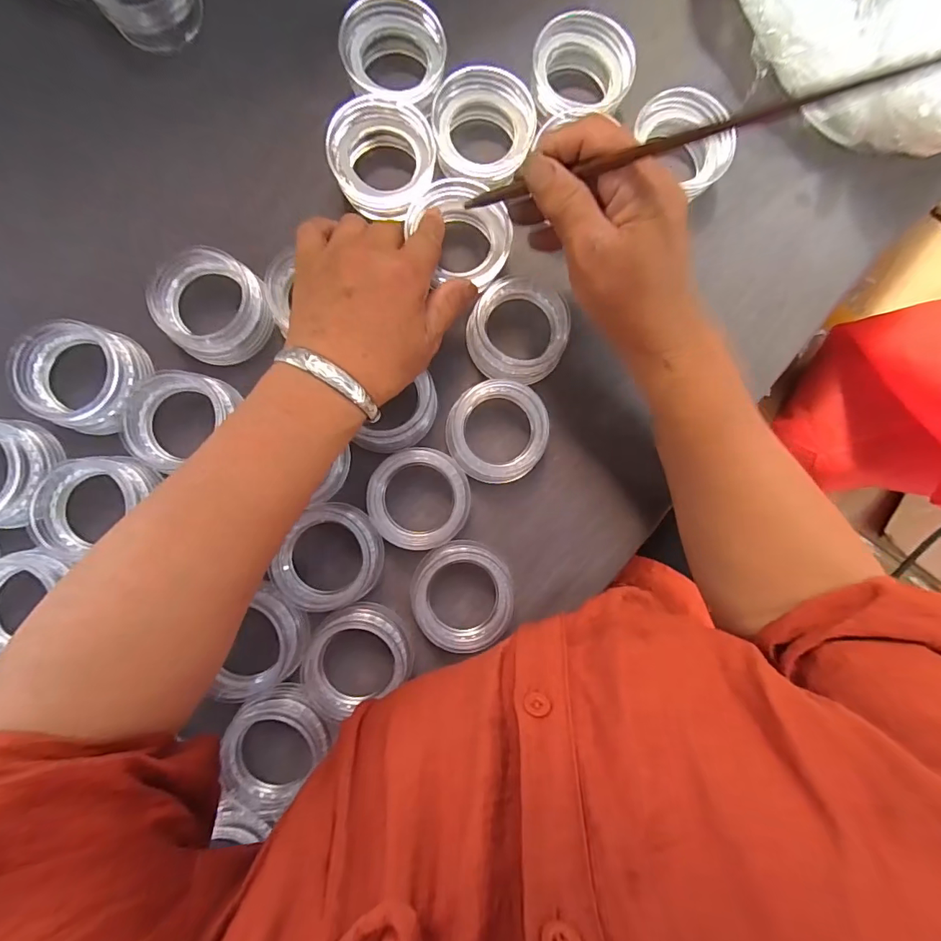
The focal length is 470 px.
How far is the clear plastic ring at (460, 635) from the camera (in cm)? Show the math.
Endpoints: (461, 540), (461, 654)
Physical span ≈ 7.5 cm
Apparent span = 654 - 540 = 114 px
Distance from the camera = focal length * physical span / apparent span = 470 * 7.5 / 114 = 30.9 cm
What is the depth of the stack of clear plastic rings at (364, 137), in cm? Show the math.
Endpoints: (380, 99), (380, 220)
Physical span ≈ 8.1 cm
Apparent span = 220 - 99 = 121 px
Distance from the camera = focal length * physical span / apparent span = 470 * 8.1 / 121 = 31.5 cm
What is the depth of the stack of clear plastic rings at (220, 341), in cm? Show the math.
Endpoints: (165, 262), (257, 354)
Physical span ≈ 8.2 cm
Apparent span = sqrt((257 - 165)^2 + (354 - 262)^2) = 130 px
Distance from the camera = focal length * physical span / apparent span = 470 * 8.2 / 130 = 29.6 cm
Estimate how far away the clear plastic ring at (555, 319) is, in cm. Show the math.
Endpoints: (517, 277), (517, 381)
Physical span ≈ 7.1 cm
Apparent span = 381 - 277 = 104 px
Distance from the camera = focal length * physical span / apparent span = 470 * 7.1 / 104 = 32.1 cm
